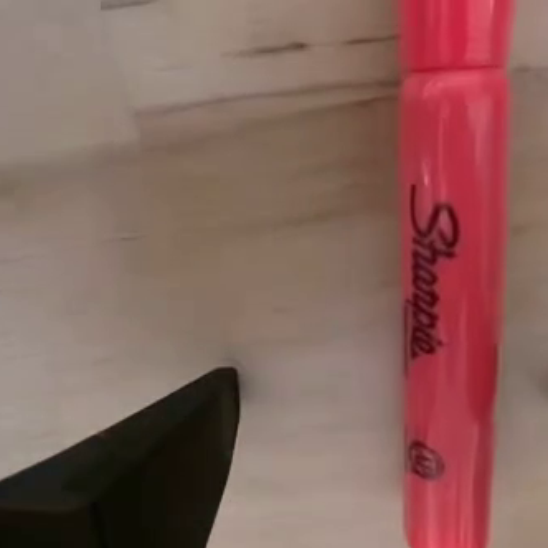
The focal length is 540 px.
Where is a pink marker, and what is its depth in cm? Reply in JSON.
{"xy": [456, 30], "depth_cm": 7.3}
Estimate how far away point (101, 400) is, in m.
0.112
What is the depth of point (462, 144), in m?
0.078
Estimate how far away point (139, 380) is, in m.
0.110
